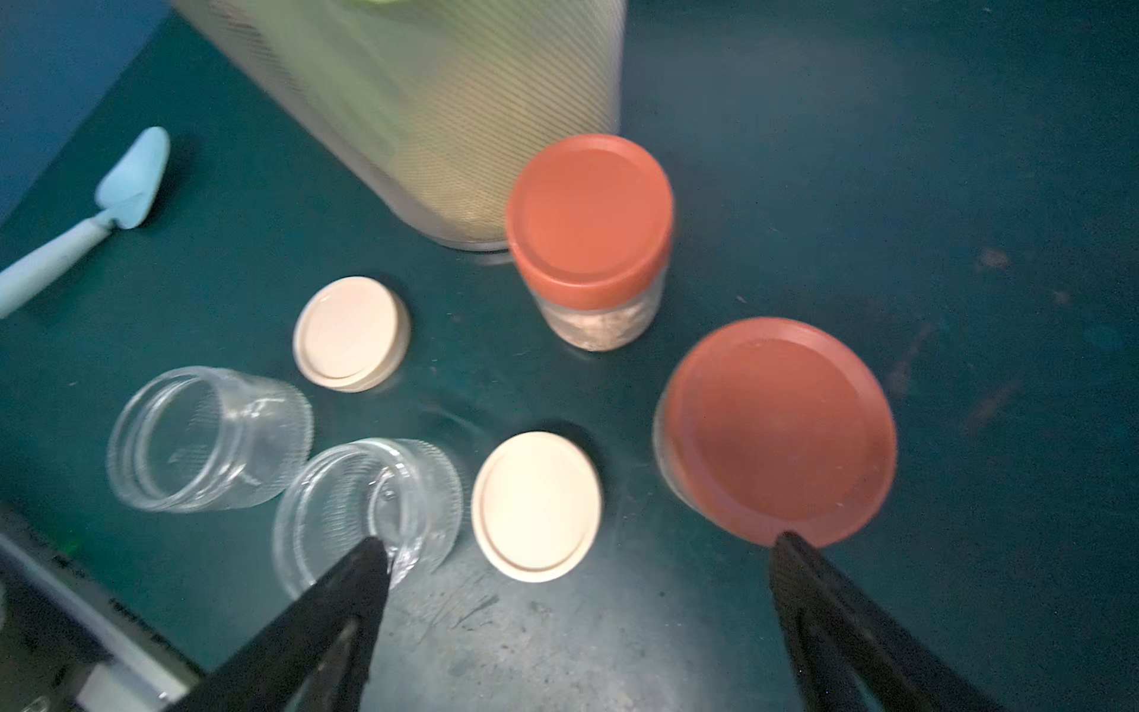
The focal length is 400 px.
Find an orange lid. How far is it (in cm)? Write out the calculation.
Pixel: (780, 441)
Edge pixels: (663, 432), (894, 432)
Span in the image = 894 - 663 = 231 px
Real span ≈ 8.4 cm
Depth = focal length * real span / span in the image = 400 * 8.4 / 231 = 14.5 cm
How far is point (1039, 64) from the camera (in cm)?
30.8
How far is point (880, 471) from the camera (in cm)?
14.4
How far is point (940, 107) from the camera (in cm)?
30.7
